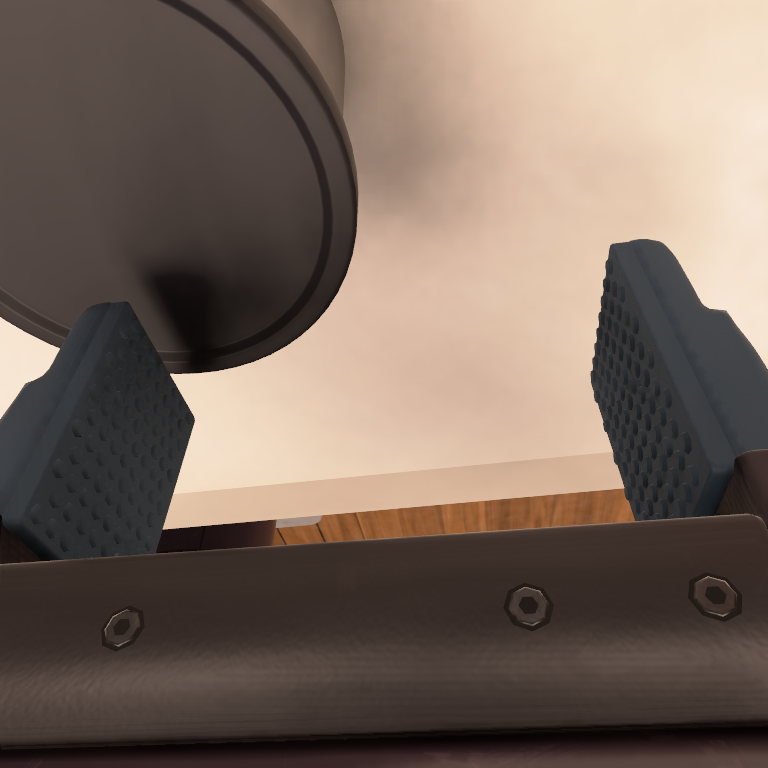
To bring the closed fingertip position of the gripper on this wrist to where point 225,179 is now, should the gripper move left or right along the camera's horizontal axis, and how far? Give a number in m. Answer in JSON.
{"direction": "left", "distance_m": 0.029}

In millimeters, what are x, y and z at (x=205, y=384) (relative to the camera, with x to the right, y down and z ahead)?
(-85, 0, 287)

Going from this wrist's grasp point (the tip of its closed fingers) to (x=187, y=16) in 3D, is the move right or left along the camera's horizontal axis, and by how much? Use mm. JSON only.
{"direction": "left", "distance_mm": 30}

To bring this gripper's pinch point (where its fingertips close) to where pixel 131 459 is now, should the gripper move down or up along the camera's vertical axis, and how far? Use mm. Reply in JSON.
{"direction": "down", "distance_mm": 24}

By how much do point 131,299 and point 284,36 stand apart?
0.225 feet

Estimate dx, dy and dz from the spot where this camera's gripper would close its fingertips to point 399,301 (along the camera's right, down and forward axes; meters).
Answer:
(0.009, -0.025, 0.120)

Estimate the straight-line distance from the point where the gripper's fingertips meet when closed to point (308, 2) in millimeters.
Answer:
84

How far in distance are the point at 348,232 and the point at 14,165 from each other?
6.5 cm

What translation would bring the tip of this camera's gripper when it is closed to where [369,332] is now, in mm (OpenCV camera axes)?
(-4, -14, 132)

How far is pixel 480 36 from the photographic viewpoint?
0.180 meters

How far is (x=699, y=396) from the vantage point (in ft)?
0.276

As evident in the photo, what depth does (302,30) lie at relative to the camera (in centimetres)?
12.8

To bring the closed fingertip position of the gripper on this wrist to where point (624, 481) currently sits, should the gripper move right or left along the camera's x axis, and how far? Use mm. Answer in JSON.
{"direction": "right", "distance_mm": 49}

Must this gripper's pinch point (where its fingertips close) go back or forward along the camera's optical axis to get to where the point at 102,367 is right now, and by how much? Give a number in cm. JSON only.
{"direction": "back", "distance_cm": 1.9}

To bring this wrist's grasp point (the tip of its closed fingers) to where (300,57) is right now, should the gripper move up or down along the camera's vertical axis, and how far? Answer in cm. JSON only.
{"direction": "up", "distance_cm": 4.7}

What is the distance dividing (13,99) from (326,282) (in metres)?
0.066

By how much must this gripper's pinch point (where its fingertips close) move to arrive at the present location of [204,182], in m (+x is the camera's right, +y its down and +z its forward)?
(-0.033, -0.031, -0.012)

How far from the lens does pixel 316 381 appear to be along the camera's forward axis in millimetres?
285

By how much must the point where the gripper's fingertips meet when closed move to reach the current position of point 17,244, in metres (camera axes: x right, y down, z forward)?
(-0.076, -0.021, -0.002)

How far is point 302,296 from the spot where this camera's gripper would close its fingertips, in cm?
2.1
